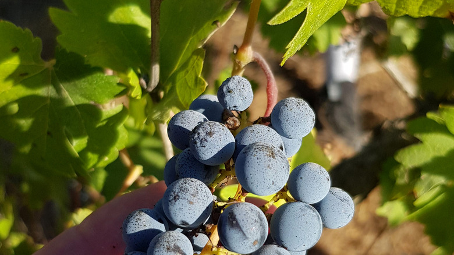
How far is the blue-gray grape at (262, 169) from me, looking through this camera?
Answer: Estimated at 15.6 cm.
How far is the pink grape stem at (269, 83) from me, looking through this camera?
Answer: Estimated at 19.2 cm.
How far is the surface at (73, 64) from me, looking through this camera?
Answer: Estimated at 21.4 cm.
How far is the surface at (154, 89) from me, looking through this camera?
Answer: Estimated at 21.6 cm.
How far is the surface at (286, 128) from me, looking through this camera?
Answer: Estimated at 16.9 cm.
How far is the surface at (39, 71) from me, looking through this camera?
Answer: Estimated at 21.4 cm.
